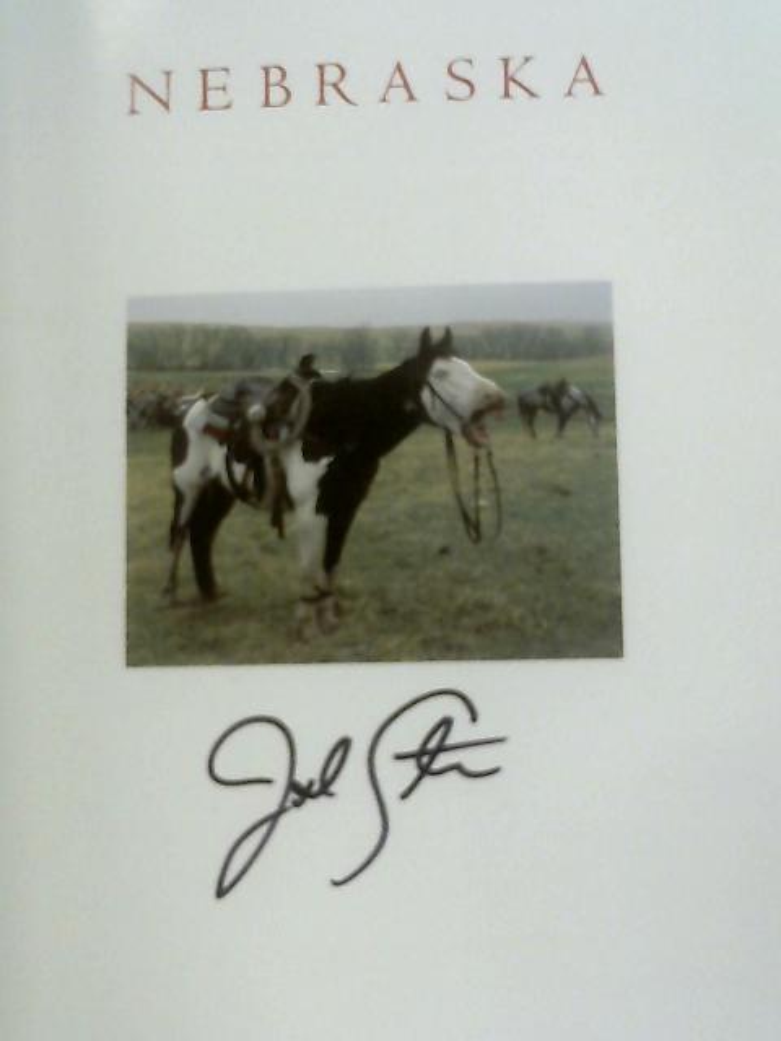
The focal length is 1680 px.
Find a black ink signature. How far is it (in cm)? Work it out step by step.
Location: (332, 773)
Edge pixels: (225, 858), (505, 737)
Apparent span = sqrt((505 - 225)**2 + (858 - 737)**2) = 305 px
Actual span ~ 8.6 cm
Depth = focal length * actual span / apparent span = 1680 * 8.6 / 305 = 47.4 cm
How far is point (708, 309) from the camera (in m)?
0.483
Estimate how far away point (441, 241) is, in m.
0.487
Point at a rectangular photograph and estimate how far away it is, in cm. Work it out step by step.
Location: (375, 474)
Edge pixels: (130, 488), (614, 464)
Apparent span = sqrt((614 - 130)**2 + (488 - 464)**2) = 485 px
Actual span ~ 13.9 cm
Depth = focal length * actual span / apparent span = 1680 * 13.9 / 485 = 48.1 cm
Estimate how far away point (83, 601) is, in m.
0.486
